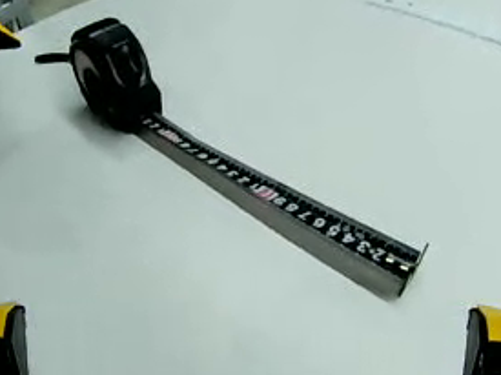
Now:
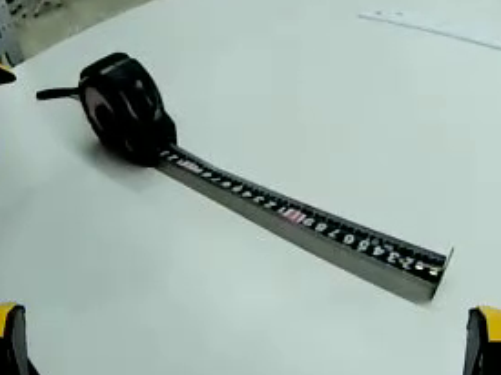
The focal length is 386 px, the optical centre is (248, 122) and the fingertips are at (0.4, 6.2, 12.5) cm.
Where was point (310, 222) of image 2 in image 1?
[281, 202]
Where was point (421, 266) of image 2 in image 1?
[392, 259]
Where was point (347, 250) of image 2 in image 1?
[316, 234]
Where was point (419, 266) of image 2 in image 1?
[390, 259]
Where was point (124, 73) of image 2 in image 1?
[112, 38]
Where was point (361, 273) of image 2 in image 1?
[329, 260]
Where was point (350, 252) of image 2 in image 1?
[319, 236]
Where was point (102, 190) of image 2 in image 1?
[82, 153]
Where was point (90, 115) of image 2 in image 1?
[79, 79]
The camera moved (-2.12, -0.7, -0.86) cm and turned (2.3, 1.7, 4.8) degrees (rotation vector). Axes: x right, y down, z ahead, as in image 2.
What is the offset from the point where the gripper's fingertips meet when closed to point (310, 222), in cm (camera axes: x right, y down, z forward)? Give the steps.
In image 1: (281, 202)
Lens distortion: small
Corrected for the turn = (281, 202) rotated by (-2.3, -1.7, -4.8) degrees = (277, 215)
Parallax in x = 277 - 310 = -33 px
Pixels from centre = 277 - 248 = 29 px
Depth = (focal length * move right - pixels from centre * move ahead) / parallax = (386 * (-2.12) - 29 * (-0.86)) / (-33) = (-818.32 - (-24.94)) / (-33) = -793.38 / (-33) = 24.0 cm
Right of the camera: about 4.0 cm
Down from the camera: about 6.5 cm
Offset = (right, down, depth) - fingertips = (4.0, 6.5, 24.0) - (0.4, 6.2, 12.5) = (3.6, 0.3, 11.5) cm
Between the fingers? no
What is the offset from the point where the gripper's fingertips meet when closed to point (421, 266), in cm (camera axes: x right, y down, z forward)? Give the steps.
In image 1: (392, 259)
Lens distortion: too large to triangulate
Depth: about 19.0 cm
Right of the camera: about 9.7 cm
Down from the camera: about 8.1 cm
Offset = (right, down, depth) - fingertips = (9.7, 8.1, 19.0) - (0.4, 6.2, 12.5) = (9.3, 1.9, 6.5) cm
Between the fingers? no
